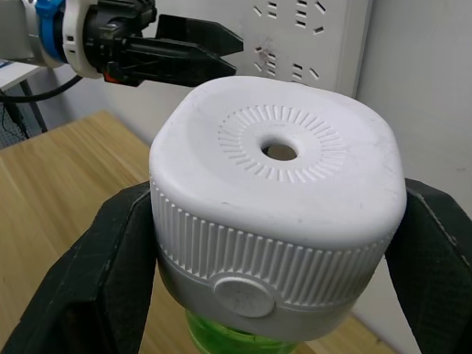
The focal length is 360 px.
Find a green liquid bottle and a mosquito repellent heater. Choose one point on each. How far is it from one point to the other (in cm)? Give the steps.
Green liquid bottle: pixel (236, 343), depth ≈ 9.2 cm
Mosquito repellent heater: pixel (276, 178), depth ≈ 7.3 cm
Offset in the image plane ≈ 4.5 cm
Depth offset = 9.2 − 7.3 = 1.9 cm
Total distance = √(offset in the image plane² + depth offset²) = √(4.5² + 1.9²) = 4.9 cm
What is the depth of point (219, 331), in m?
0.089
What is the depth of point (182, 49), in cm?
22.3
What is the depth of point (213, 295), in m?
0.076
